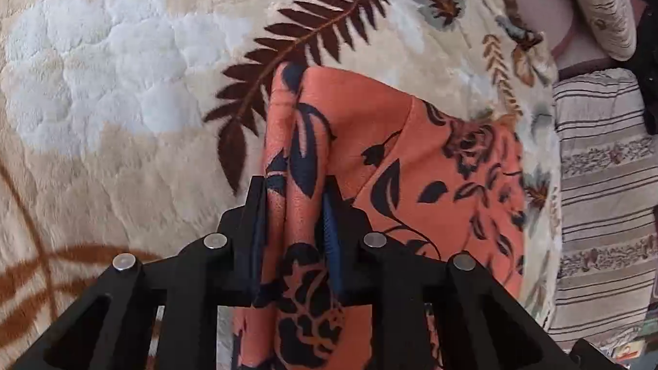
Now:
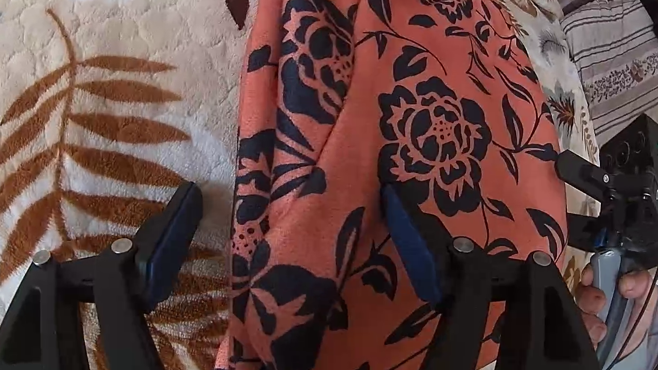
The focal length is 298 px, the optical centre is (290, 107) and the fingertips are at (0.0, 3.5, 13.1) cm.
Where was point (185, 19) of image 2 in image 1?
[167, 184]
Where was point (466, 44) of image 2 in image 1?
[472, 206]
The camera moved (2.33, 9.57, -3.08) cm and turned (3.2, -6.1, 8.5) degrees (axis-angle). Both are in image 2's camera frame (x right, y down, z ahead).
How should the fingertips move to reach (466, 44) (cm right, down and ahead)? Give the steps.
Match in image 1: (472, 206)
Lens distortion: too large to triangulate
Depth ≈ 17.1 cm
Right of the camera ≈ 11.8 cm
Down from the camera ≈ -4.2 cm
From the fingertips = (right, down, depth) − fingertips = (11.8, -4.2, 17.1) − (0.0, 3.5, 13.1) = (11.8, -7.7, 4.0) cm
Between the fingers? no
